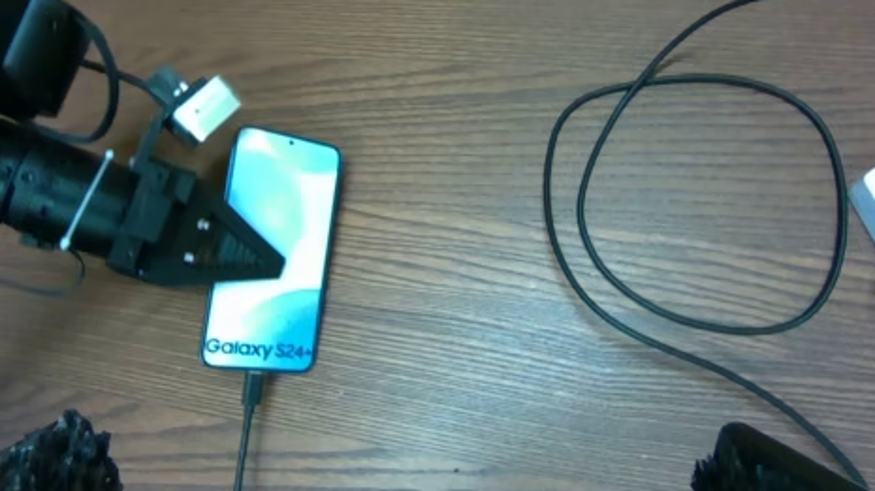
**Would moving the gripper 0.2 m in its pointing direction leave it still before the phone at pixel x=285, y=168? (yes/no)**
Yes

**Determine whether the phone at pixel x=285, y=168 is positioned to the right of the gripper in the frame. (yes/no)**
No

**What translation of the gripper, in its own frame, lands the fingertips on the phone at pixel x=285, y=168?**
Left 0.097 m, down 0.072 m and forward 0.348 m

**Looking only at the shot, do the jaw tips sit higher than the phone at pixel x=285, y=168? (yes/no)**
No

